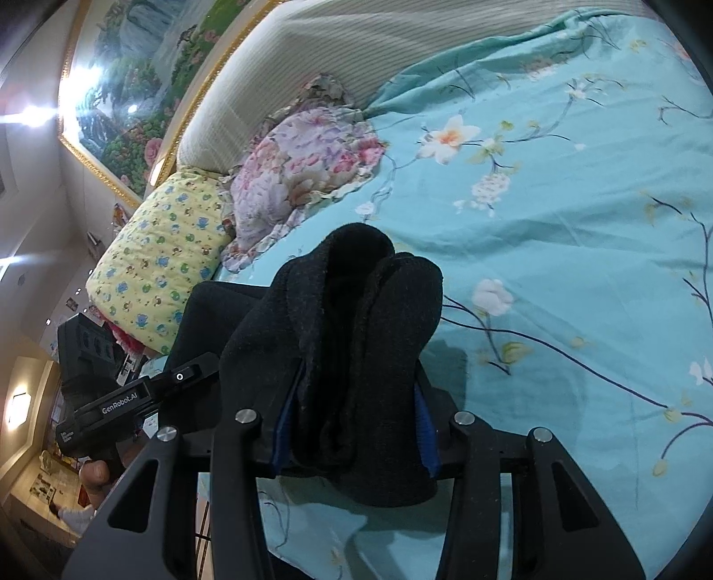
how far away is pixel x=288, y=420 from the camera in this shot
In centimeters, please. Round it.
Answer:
8 cm
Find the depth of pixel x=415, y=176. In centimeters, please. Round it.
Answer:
34 cm
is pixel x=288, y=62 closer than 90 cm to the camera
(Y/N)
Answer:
Y
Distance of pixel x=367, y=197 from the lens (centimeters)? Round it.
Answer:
39 cm
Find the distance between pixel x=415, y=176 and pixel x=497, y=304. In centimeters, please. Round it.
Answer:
24 cm
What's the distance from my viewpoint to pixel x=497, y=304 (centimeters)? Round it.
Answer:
17 cm
